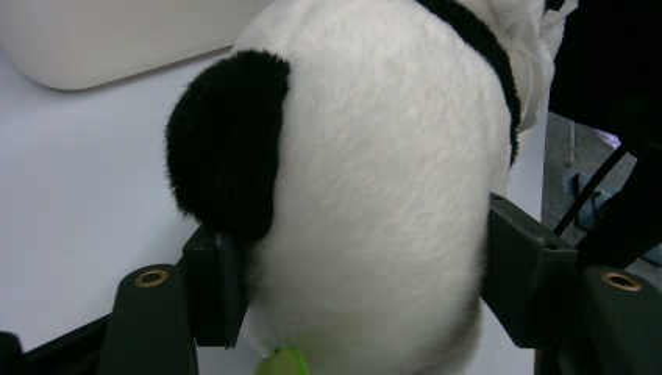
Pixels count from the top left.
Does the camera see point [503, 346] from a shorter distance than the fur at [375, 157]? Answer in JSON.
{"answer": false}

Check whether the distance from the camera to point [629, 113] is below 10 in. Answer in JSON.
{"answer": false}

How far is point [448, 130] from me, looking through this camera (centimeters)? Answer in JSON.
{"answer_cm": 9.3}

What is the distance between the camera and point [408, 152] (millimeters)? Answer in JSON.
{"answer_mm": 74}

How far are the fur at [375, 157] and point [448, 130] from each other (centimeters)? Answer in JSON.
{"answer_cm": 3.4}

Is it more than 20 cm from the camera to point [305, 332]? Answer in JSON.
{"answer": false}

